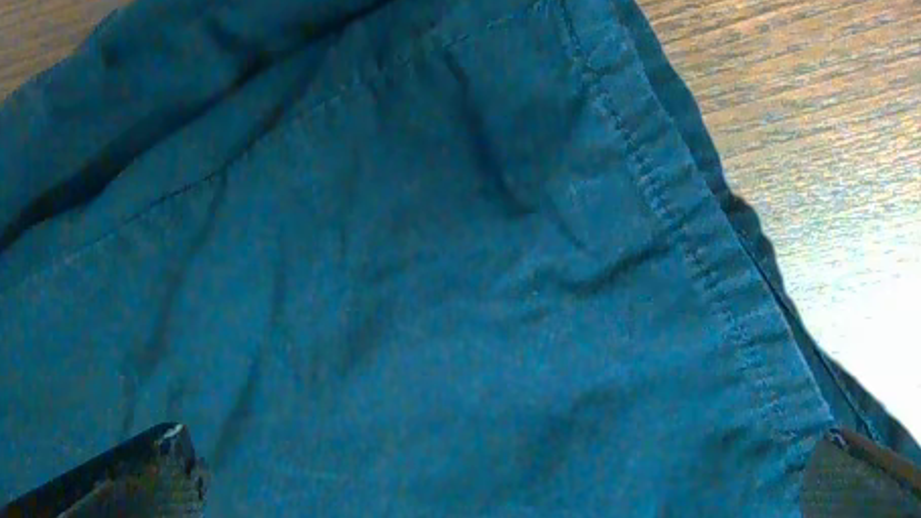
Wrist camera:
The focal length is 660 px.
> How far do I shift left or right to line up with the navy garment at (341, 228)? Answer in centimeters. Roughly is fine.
left by 4 centimeters
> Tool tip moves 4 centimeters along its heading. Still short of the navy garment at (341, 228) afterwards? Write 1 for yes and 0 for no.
1
